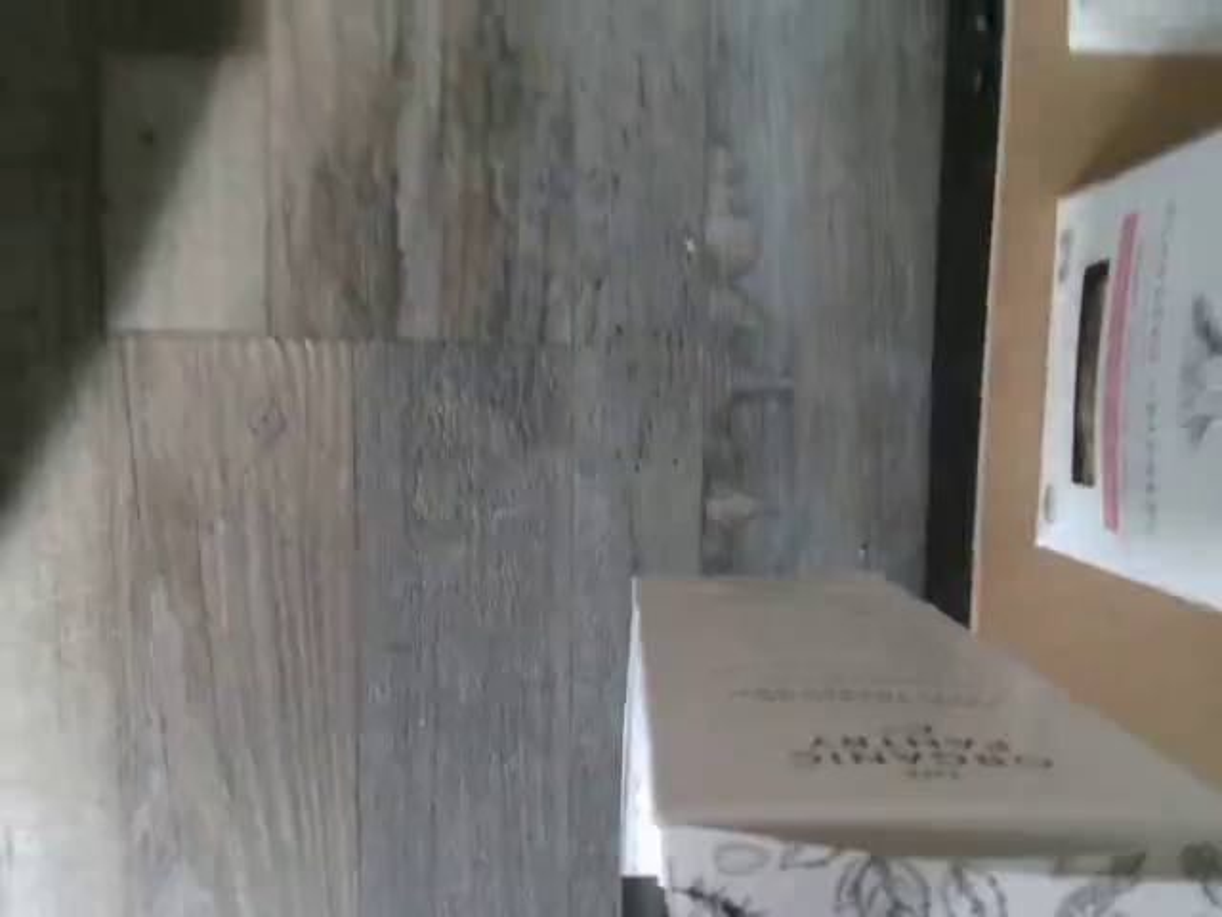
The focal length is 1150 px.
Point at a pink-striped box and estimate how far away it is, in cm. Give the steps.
Pixel: (1146, 383)
Opposite edges: (1128, 170), (1128, 577)
Apparent size = 577 - 170 = 407 px
Real size ≈ 12.1 cm
Distance = focal length * real size / apparent size = 1150 * 12.1 / 407 = 34.2 cm
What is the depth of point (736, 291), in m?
0.469
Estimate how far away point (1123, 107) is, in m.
0.397
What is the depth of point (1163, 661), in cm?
41.6
